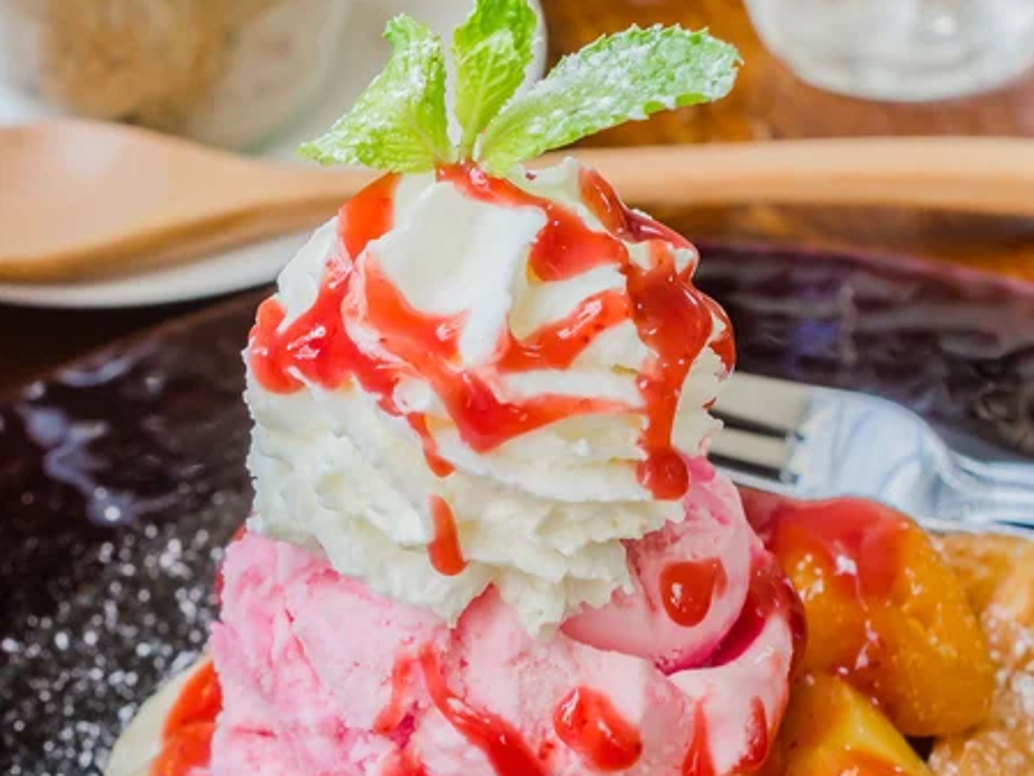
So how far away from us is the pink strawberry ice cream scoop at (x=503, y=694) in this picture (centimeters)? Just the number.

31

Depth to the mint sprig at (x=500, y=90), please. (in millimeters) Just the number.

297

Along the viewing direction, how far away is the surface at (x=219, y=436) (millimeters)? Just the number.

410

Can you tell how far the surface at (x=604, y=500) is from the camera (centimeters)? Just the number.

30

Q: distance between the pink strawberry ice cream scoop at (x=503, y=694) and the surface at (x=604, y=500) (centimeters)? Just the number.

3

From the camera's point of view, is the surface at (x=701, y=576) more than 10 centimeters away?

Yes.

